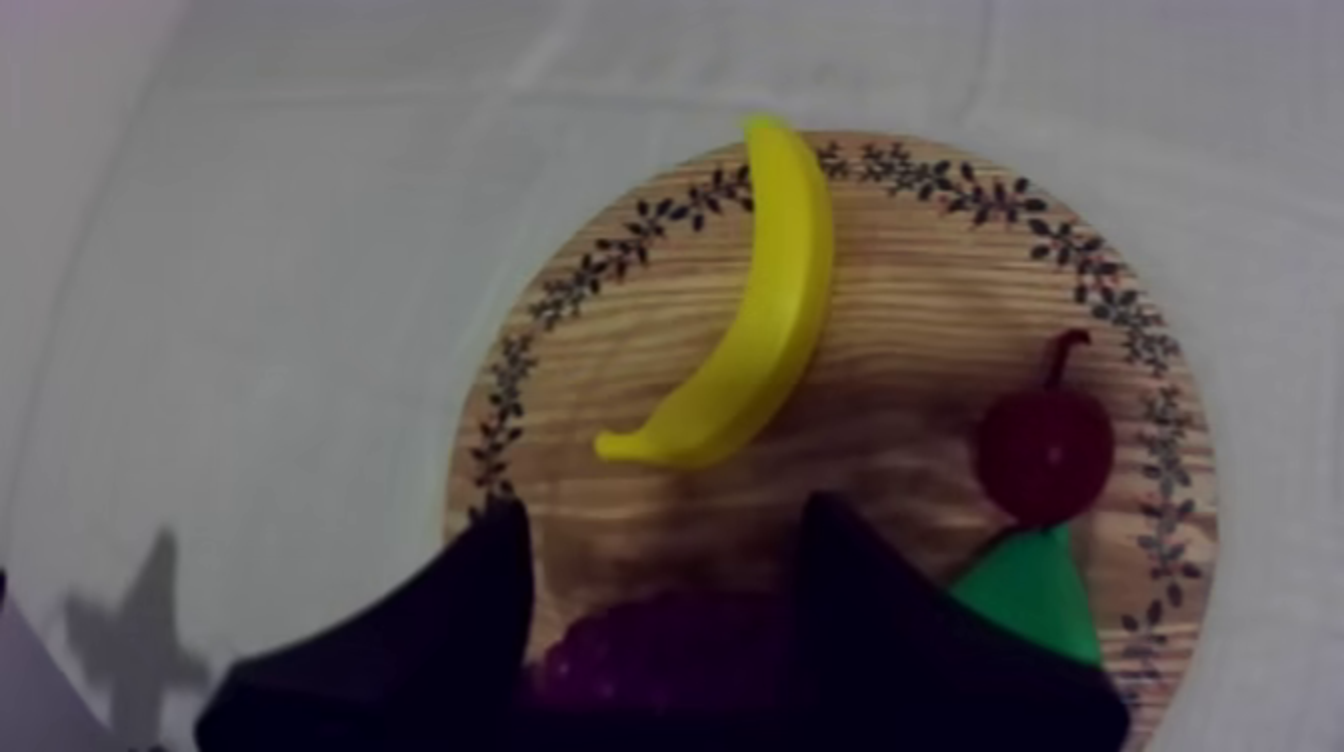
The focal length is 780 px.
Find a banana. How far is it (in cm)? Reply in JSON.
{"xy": [717, 411], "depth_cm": 28.0}
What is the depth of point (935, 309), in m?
0.289
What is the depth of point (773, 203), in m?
0.280
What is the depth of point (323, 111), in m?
0.446
